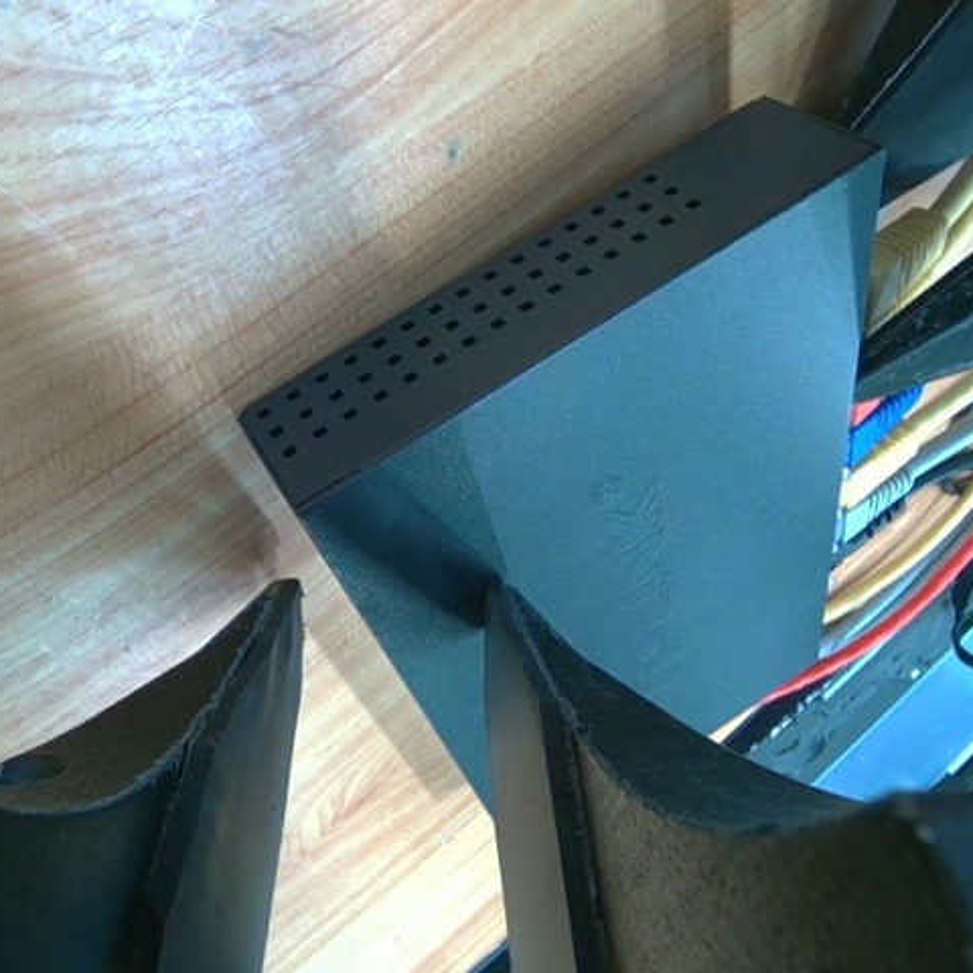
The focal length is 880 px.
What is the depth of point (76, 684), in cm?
14.3
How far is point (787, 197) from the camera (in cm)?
12.6
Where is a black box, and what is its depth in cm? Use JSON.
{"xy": [570, 436], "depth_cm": 13.3}
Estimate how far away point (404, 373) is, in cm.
12.7
